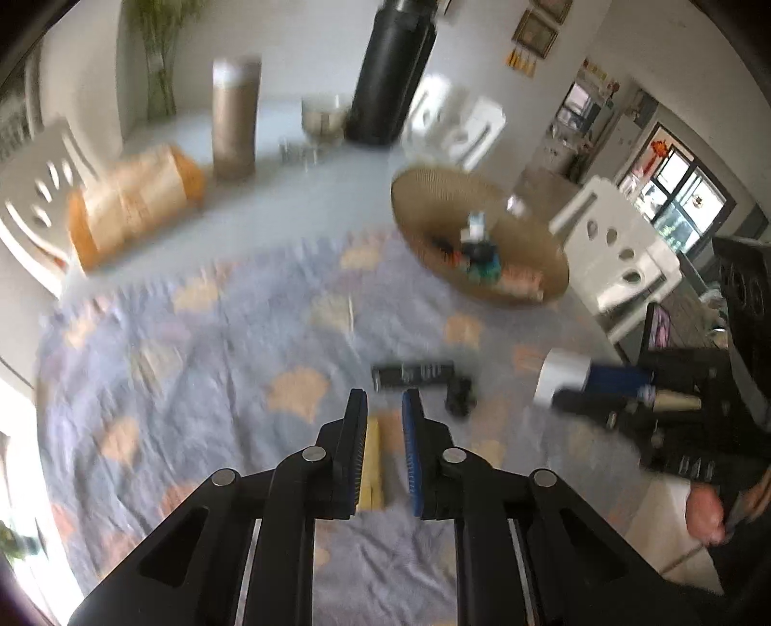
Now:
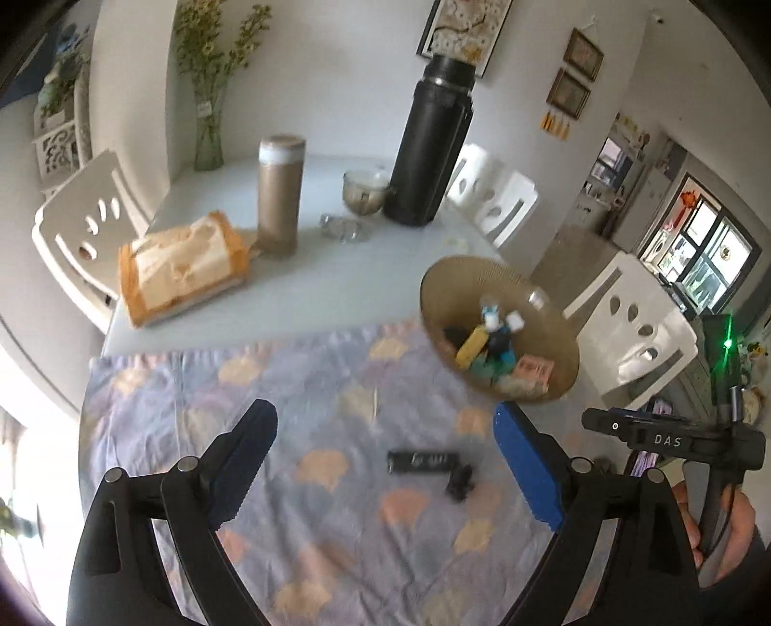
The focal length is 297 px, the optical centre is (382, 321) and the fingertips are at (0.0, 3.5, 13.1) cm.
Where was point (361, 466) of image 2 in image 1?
[342, 385]
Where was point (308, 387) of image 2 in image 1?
[273, 304]
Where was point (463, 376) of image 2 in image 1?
[447, 279]
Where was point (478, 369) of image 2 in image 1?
[463, 272]
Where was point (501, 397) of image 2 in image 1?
[494, 296]
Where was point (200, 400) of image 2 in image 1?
[155, 335]
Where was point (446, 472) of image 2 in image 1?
[442, 385]
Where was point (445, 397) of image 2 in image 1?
[428, 303]
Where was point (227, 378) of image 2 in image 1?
[183, 306]
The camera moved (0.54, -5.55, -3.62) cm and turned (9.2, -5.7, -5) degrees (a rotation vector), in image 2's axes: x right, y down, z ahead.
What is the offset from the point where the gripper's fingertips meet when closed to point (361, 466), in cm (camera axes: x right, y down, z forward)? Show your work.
In image 1: (342, 385)
Lens distortion: too large to triangulate
Depth ≈ 28.1 cm
Right of the camera ≈ -2.2 cm
Down from the camera ≈ 15.0 cm
From the fingertips = (right, down, depth) - fingertips = (-2.2, 15.0, 28.1) - (0.0, 3.5, 13.1) = (-2.2, 11.5, 15.0) cm
If I closed now, would that point be between the fingertips? no
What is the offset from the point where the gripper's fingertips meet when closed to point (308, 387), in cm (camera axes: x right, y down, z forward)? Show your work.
In image 1: (273, 304)
Lens distortion: too large to triangulate
Depth ≈ 32.5 cm
Right of the camera ≈ -8.5 cm
Down from the camera ≈ 7.5 cm
From the fingertips = (right, down, depth) - fingertips = (-8.5, 7.5, 32.5) - (0.0, 3.5, 13.1) = (-8.5, 4.0, 19.4) cm
If I closed now, would that point be between the fingertips? no
